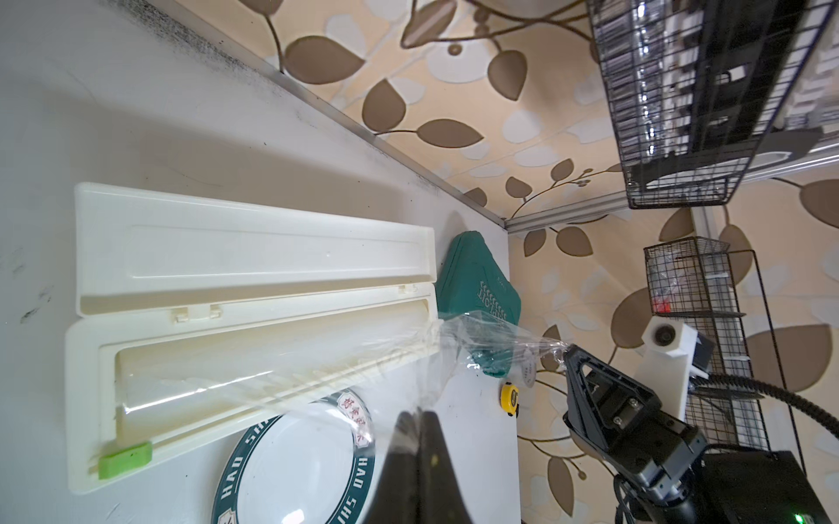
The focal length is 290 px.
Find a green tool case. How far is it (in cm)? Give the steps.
Position in the image: (473, 286)
Edges: (477, 310), (483, 239)
Span in pixels = sqrt((483 - 477)^2 + (310 - 239)^2) = 71 px
Actual span: about 13.6 cm
Depth = focal length * actual span / span in pixels = 290 * 13.6 / 71 = 55.5 cm
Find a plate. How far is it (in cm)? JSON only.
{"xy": [298, 470], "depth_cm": 32.2}
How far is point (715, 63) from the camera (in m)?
0.184
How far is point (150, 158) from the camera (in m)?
0.261
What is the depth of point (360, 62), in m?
0.374
